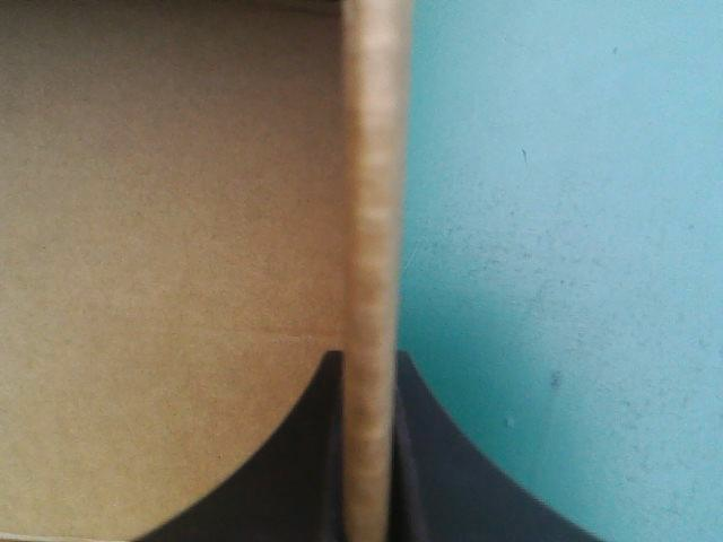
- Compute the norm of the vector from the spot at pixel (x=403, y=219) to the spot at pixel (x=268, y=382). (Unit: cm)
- Estimated: 22.0 centimeters.
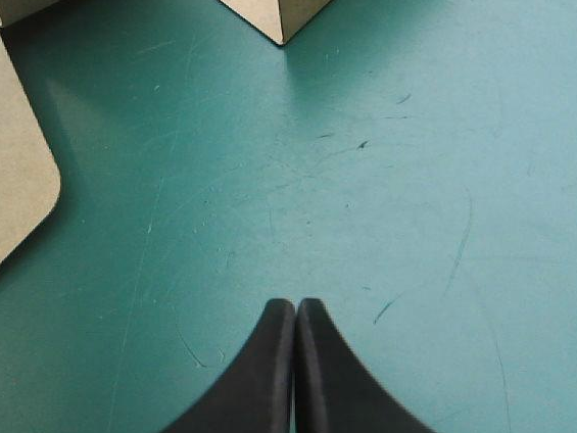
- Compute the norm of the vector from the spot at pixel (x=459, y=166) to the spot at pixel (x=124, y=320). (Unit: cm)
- Estimated: 16.2 centimeters.
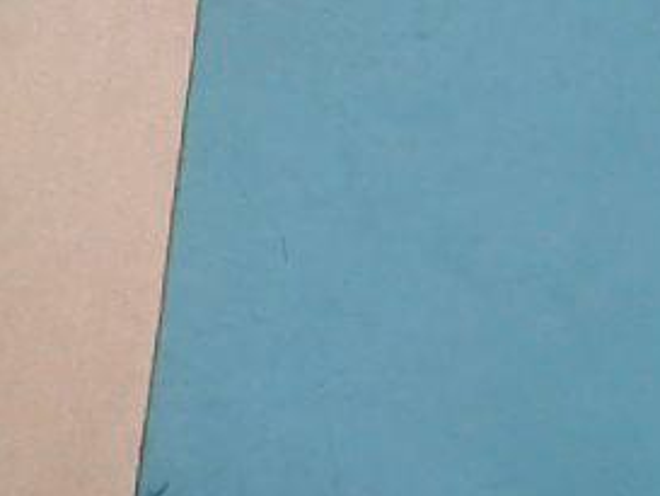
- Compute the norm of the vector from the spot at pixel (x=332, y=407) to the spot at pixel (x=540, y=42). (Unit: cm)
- Estimated: 11.9 centimeters.
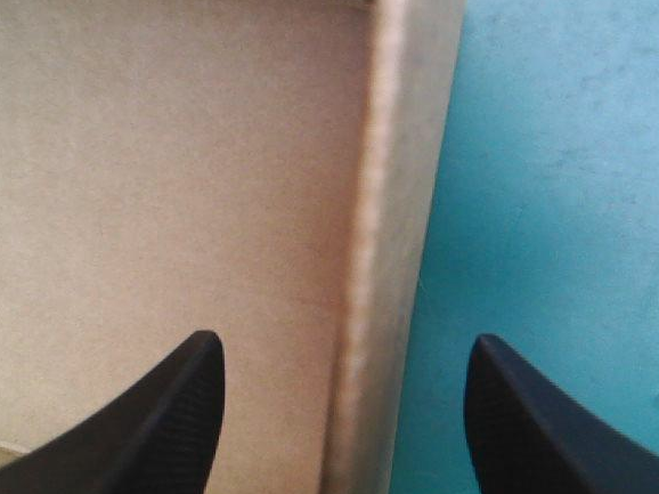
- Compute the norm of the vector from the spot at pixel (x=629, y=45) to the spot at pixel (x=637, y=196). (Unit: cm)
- Estimated: 4.0 centimeters.
